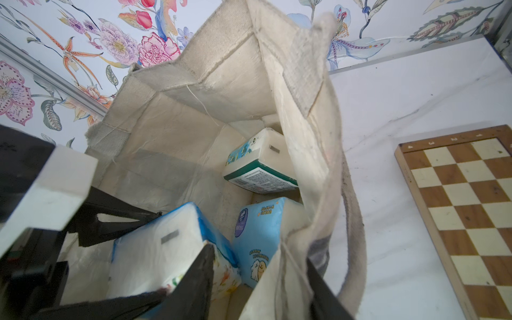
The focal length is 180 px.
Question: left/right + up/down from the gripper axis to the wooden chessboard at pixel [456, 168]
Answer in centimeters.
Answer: It's 27.7 cm to the right and 3.7 cm down in the gripper's frame.

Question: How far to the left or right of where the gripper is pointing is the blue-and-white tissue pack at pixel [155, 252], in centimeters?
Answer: From here, 8.9 cm to the left.

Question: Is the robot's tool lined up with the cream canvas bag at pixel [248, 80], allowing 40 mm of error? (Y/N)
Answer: N

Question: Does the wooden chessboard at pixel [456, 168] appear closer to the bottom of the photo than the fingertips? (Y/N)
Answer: N.

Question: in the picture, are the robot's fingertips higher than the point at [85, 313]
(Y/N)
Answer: Y.

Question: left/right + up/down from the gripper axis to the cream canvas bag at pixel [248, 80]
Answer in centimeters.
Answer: In gripper coordinates, pointing the fingers straight at the cream canvas bag at pixel [248, 80] calls for a shift of 0.4 cm to the left and 6.7 cm up.

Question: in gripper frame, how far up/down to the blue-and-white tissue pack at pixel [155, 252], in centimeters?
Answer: Shift 6.4 cm down.

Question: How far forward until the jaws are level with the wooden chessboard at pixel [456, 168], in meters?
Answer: 0.147 m ahead.

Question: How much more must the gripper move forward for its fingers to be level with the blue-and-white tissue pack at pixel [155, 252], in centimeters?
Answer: Approx. 4.7 cm.

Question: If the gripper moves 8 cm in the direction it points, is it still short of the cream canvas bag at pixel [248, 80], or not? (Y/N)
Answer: Y

